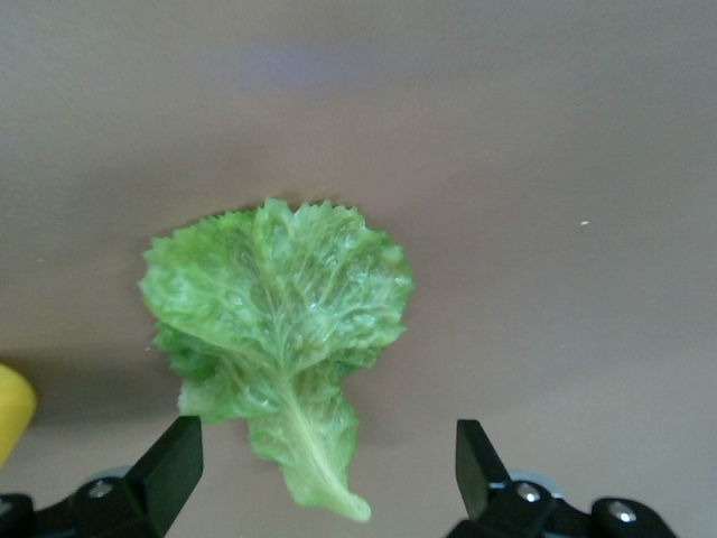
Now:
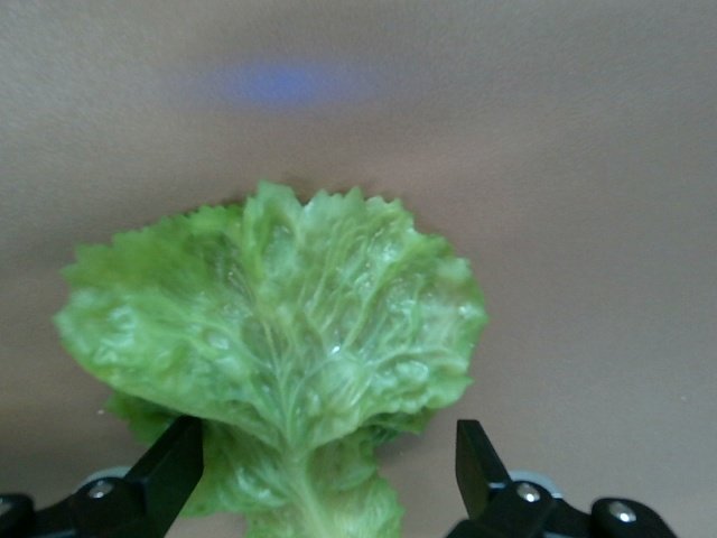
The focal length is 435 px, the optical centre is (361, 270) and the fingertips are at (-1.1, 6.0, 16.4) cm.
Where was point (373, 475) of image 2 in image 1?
[338, 394]
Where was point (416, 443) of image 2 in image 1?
[367, 374]
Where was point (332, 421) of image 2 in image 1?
[310, 352]
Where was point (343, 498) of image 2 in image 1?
[317, 408]
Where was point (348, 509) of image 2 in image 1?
[321, 417]
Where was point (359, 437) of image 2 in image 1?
[328, 369]
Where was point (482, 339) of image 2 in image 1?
[410, 299]
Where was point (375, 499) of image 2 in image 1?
[339, 412]
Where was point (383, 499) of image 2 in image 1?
[344, 412]
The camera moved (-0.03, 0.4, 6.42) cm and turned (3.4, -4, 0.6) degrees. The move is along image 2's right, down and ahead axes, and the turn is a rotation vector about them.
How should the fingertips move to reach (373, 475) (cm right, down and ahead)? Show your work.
Same point in image 1: (338, 394)
Lens distortion: small
Without the rotation = (338, 394) rotated by (-3.4, 4, -0.6) degrees = (370, 422)
Disparity in y = 422 - 475 = -53 px
Pixels from centre = 422 - 270 = 152 px
Depth = (focal length * move down - pixels from centre * move ahead) / disparity = (435 * 0.4 - 152 * 6.42) / (-53) = (174 - 975.84) / (-53) = -801.84 / (-53) = 15.1 cm
Right of the camera = (x - centre x) * depth / focal length = (373 - 361) * 15.1 / 435 = 0.4 cm
Down from the camera = (y - centre y) * depth / focal length = (475 - 270) * 15.1 / 435 = 7.1 cm
Offset = (right, down, depth) - fingertips = (0.4, 7.1, 15.1) - (-1.1, 6.0, 16.4) = (1.5, 1.1, -1.3) cm
Between the fingers? maybe
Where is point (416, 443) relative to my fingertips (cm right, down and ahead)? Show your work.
Same point in image 1: (367, 374)
Lens distortion: small
Without the rotation = (367, 374) rotated by (-3.4, 4, -0.6) degrees = (399, 402)
Disparity in y = 402 - 443 = -41 px
Pixels from centre = 402 - 270 = 132 px
Depth = (focal length * move down - pixels from centre * move ahead) / disparity = (435 * 0.4 - 132 * 6.42) / (-41) = (174 - 847.44) / (-41) = -673.44 / (-41) = 16.4 cm
Right of the camera = (x - centre x) * depth / focal length = (416 - 361) * 16.4 / 435 = 2.1 cm
Down from the camera = (y - centre y) * depth / focal length = (443 - 270) * 16.4 / 435 = 6.5 cm
Offset = (right, down, depth) - fingertips = (2.1, 6.5, 16.4) - (-1.1, 6.0, 16.4) = (3.2, 0.5, 0.0) cm
Between the fingers? maybe
